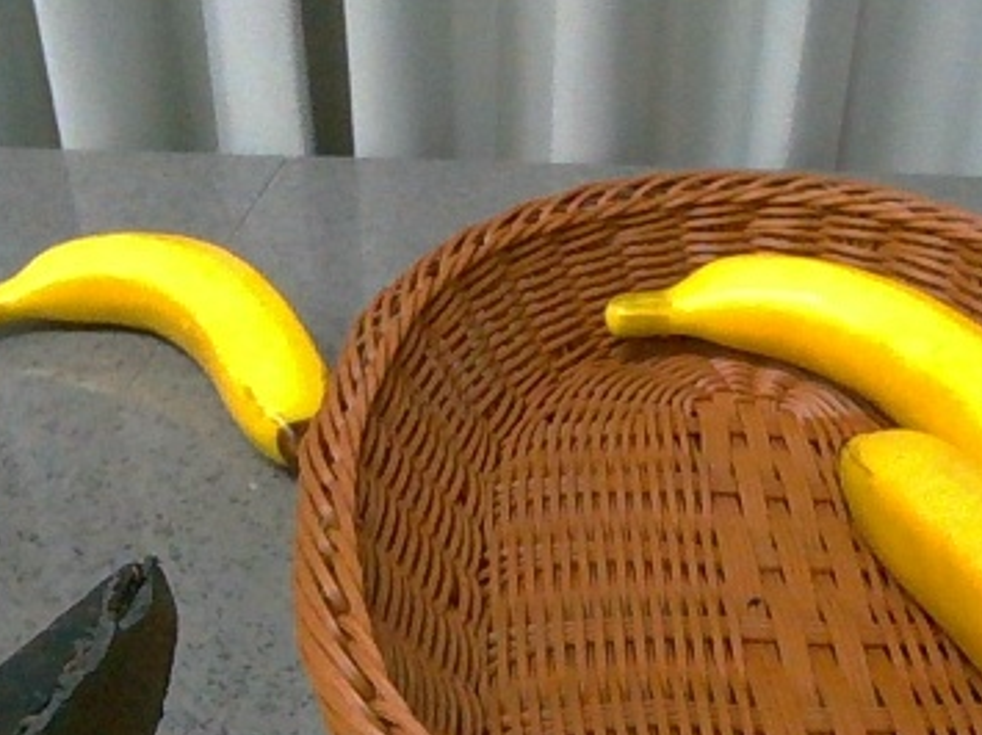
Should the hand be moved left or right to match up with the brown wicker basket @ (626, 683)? right
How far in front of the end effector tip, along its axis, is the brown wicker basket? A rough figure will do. 12 centimeters
